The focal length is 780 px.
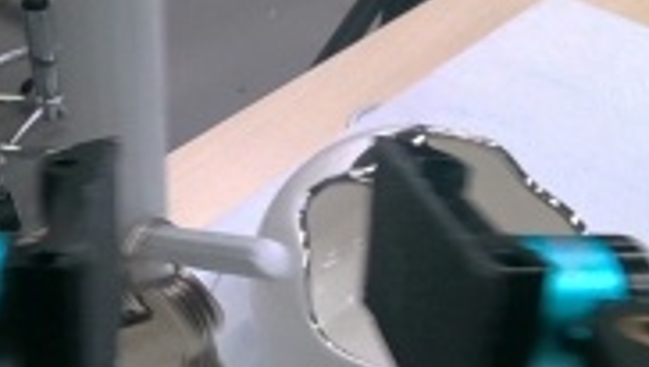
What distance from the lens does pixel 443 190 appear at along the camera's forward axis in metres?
0.105

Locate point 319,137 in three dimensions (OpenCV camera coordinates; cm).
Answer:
(-0.6, -3.1, 52.9)

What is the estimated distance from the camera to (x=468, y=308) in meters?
0.089

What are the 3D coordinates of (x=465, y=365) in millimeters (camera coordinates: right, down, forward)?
(15, 20, 91)

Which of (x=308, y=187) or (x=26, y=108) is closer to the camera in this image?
(x=308, y=187)

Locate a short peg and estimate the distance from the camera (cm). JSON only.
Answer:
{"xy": [208, 247], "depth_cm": 13.6}

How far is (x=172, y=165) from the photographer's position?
0.491m

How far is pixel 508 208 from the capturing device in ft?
1.099

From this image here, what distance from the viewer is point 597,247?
0.094 metres

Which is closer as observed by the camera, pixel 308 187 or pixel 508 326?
pixel 508 326

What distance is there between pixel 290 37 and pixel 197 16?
229 millimetres

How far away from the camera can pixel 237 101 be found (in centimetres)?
157.6

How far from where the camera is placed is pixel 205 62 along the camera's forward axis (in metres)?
1.674

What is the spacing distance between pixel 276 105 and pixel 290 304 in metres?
0.293

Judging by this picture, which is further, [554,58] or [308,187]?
[554,58]

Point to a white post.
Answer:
[126, 126]

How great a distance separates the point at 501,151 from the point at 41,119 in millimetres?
1265

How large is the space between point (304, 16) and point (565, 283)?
1.822m

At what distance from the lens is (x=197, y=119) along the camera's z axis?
1.523m
